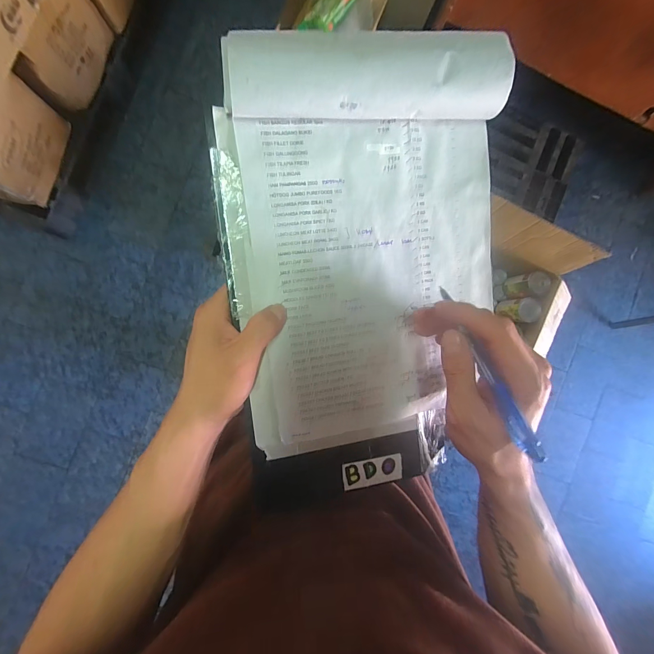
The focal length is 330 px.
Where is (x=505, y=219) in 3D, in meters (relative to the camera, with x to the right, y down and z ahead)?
(0.456, -0.276, 0.837)

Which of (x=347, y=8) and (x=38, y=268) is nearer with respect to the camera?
(x=347, y=8)

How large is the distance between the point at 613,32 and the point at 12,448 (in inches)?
99.81

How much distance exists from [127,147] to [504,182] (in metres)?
1.539

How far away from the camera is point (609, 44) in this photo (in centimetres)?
102.1

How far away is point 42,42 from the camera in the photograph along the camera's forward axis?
36.43 inches

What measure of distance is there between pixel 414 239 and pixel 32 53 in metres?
1.291

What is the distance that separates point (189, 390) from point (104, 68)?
1480 mm

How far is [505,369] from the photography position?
218 millimetres

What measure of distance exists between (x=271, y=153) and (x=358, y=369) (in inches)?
7.32

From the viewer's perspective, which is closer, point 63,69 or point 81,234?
point 63,69

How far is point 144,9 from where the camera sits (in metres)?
1.194

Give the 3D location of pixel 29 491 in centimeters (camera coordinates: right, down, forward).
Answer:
(-116.3, 64.4, 128.1)

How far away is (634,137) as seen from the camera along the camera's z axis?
1354 mm

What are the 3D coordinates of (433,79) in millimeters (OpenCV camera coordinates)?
(80, -184, 244)

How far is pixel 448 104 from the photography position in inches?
10.19

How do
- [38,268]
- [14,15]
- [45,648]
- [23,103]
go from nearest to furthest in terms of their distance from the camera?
[45,648]
[14,15]
[23,103]
[38,268]

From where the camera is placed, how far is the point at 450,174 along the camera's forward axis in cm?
28.6

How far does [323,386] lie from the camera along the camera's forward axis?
11.05 inches

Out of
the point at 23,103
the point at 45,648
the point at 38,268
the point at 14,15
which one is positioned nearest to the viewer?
the point at 45,648

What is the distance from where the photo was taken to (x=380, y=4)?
1.044m

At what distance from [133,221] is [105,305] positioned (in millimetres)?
353

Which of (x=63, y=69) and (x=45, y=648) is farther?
(x=63, y=69)
